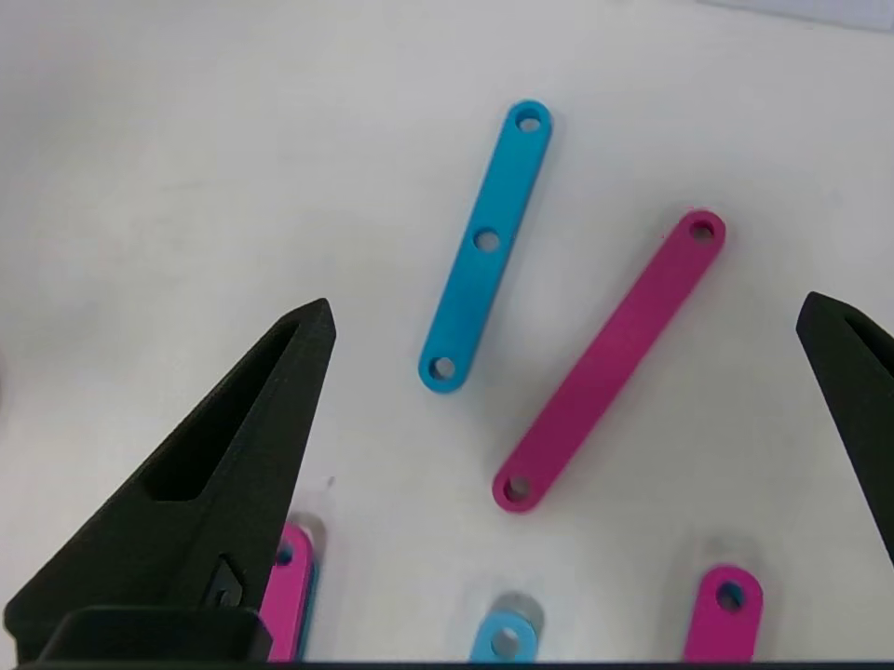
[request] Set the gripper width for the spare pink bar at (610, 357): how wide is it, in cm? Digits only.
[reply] 1.7
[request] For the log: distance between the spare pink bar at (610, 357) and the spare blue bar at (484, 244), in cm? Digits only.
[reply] 6.5
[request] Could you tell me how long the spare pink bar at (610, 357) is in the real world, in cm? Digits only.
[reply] 12.7
